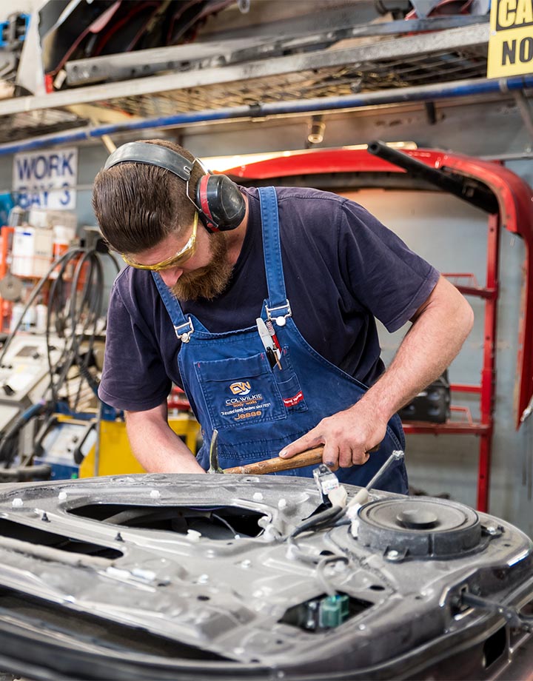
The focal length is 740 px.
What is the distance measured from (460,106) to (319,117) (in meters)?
0.67

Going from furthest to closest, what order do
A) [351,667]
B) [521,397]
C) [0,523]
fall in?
[521,397] > [0,523] > [351,667]

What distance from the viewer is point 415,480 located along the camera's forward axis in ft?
11.8

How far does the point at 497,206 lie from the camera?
3.12m

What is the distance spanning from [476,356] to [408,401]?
1.95 m

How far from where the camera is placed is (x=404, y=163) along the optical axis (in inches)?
104

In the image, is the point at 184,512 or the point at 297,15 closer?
the point at 184,512

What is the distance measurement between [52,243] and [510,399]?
2852 mm

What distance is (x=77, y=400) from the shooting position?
12.7ft

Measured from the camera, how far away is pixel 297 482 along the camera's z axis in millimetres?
1313

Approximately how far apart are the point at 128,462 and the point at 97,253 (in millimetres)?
1323

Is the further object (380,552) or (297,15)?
(297,15)

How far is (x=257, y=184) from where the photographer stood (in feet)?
11.5

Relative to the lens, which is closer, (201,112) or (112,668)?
(112,668)

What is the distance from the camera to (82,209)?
4.93m

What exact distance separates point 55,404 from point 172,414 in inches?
25.4

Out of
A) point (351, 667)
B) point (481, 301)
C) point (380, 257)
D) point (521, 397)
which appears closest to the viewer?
point (351, 667)

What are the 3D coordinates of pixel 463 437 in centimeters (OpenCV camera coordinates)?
(94, 46, 351)

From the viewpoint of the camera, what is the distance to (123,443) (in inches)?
138

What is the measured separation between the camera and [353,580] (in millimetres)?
893

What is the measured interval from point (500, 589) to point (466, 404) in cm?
259

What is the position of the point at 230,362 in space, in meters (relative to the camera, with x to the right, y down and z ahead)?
(-0.08, 0.05, 1.65)

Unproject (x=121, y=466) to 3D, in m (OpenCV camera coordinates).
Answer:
(-0.68, 0.60, 3.50)
